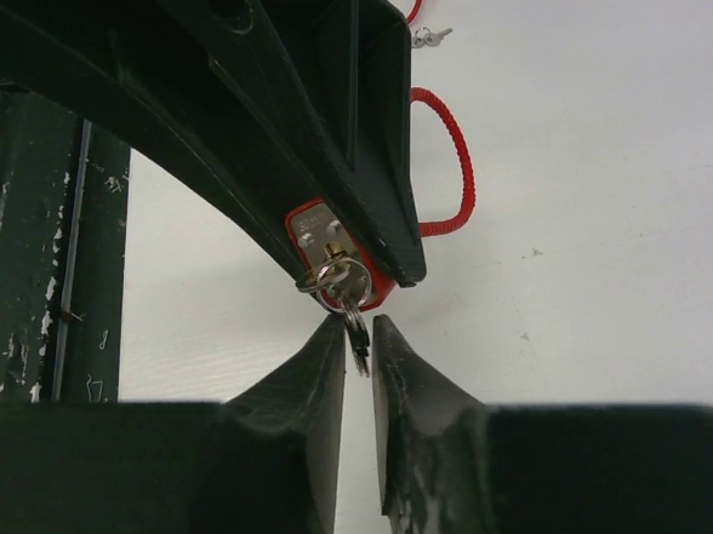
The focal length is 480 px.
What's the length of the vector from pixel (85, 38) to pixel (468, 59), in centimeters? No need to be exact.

36

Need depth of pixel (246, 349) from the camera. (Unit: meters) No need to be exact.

0.28

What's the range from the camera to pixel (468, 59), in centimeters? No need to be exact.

41

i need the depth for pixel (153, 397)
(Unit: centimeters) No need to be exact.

27

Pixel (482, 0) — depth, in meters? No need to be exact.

0.45

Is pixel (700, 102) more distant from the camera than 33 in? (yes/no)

No

